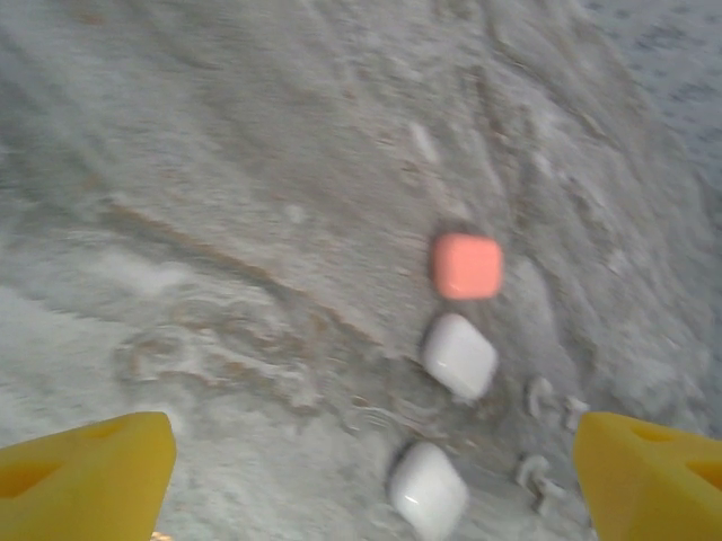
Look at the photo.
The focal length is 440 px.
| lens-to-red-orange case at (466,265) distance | 11.6in |
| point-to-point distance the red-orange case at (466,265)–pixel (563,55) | 10.9in |
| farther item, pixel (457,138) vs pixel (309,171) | Pixel (457,138) |
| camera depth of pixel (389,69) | 11.2in |
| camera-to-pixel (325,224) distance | 9.8in |
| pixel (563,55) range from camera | 16.9in |
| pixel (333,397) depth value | 9.8in |
